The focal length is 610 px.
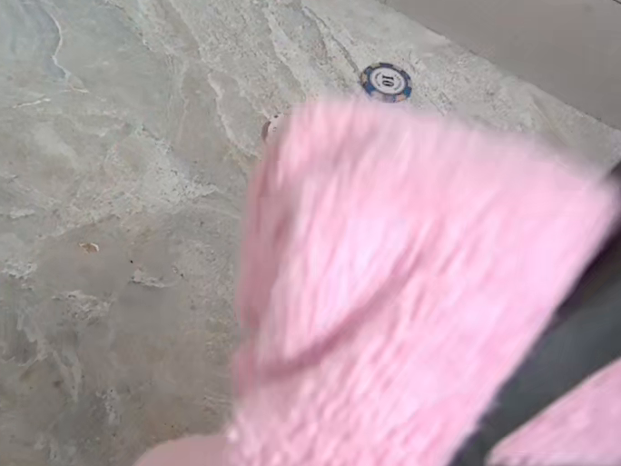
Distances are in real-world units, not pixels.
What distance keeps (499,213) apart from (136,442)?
10.73 inches

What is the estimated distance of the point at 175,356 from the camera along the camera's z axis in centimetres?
33.5

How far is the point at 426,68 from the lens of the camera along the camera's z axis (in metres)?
0.522

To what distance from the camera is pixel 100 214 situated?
38.2 cm

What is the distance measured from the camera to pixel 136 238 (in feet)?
1.233

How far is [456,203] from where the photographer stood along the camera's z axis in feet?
0.255

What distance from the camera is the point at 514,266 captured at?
7.6 cm

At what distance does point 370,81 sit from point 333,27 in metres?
0.064

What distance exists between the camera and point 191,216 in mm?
393

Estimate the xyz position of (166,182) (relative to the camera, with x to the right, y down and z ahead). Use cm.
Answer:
(-9.8, -2.9, 40.7)

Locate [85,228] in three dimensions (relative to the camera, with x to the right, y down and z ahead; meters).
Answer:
(-0.142, 0.000, 0.374)

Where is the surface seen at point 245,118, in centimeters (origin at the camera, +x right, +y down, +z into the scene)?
(-5.0, -7.3, 45.4)

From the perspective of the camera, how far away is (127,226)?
381 mm

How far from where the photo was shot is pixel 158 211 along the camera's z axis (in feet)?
1.284
